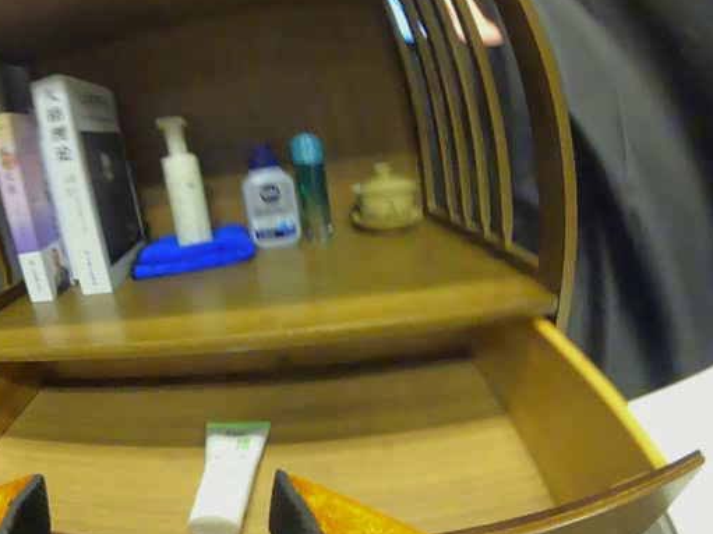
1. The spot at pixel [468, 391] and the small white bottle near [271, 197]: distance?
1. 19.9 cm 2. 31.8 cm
2
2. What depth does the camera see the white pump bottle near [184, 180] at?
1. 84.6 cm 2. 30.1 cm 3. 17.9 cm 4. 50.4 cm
4
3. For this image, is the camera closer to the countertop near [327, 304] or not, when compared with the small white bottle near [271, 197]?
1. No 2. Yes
2
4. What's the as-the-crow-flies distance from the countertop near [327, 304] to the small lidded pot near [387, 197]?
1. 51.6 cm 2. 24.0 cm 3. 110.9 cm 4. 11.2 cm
2
